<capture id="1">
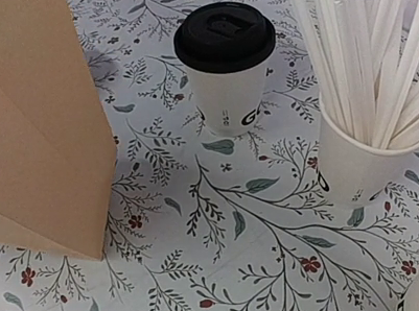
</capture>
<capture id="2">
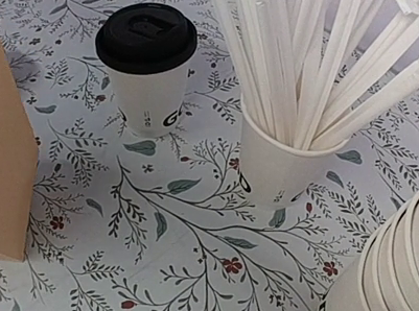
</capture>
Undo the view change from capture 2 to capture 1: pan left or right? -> right
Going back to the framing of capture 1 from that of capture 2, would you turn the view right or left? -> left
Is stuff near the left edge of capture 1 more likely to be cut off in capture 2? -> yes
